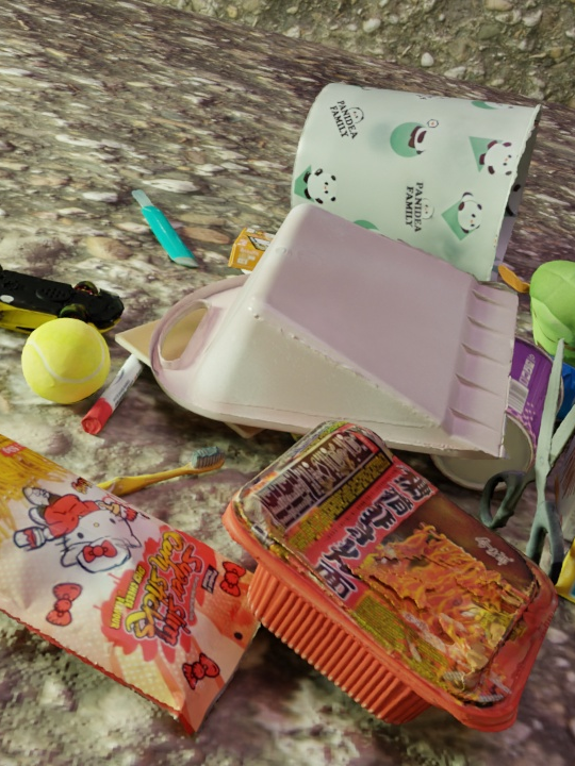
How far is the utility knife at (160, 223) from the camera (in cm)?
111.2
